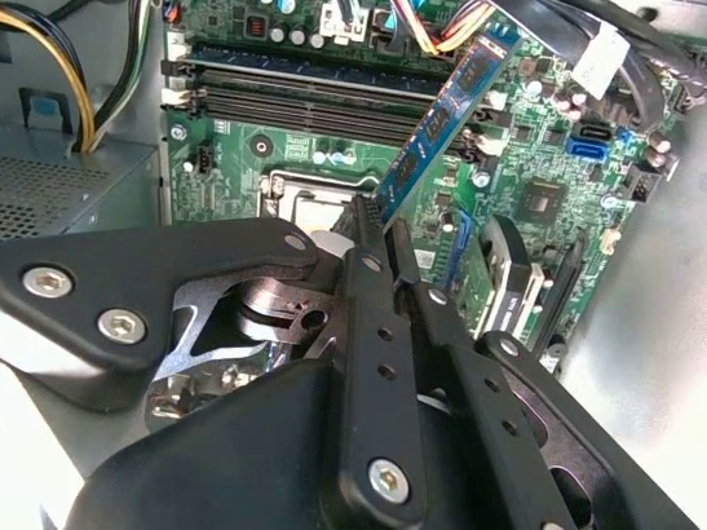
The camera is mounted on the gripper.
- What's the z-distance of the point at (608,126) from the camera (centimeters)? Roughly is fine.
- 24 centimeters
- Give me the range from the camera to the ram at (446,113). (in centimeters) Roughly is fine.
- 16 centimeters
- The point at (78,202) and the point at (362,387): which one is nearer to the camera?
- the point at (362,387)
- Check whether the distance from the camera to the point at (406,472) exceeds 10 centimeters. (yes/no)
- no
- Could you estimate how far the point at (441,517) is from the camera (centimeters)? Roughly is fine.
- 7 centimeters
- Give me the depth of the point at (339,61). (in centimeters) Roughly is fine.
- 23 centimeters
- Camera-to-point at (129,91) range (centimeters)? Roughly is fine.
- 24 centimeters
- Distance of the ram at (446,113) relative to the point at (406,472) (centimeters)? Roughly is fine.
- 12 centimeters
